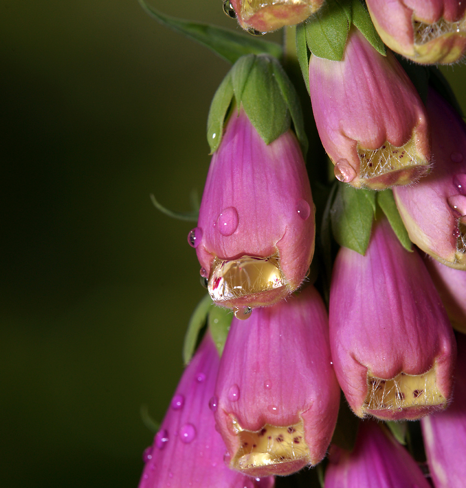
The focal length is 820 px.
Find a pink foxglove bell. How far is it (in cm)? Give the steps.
Position in the image: (389, 332)
Edge pixels: (374, 223), (407, 418)
Span in the image = sqrt((407 - 374)**2 + (418 - 223)**2) = 198 px
Real span ~ 3.6 cm
Distance = focal length * real span / span in the image = 820 * 3.6 / 198 = 14.9 cm
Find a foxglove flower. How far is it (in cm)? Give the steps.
Position in the image: (254, 217)
Edge pixels: (244, 112), (250, 305)
Span in the image = sqrt((250 - 244)**2 + (305 - 112)**2) = 193 px
Real span ~ 3.4 cm
Distance = focal length * real span / span in the image = 820 * 3.4 / 193 = 14.4 cm
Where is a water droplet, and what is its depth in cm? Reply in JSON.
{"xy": [227, 221], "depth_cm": 14.3}
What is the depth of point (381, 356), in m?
0.15
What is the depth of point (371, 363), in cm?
14.6
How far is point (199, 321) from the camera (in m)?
0.19
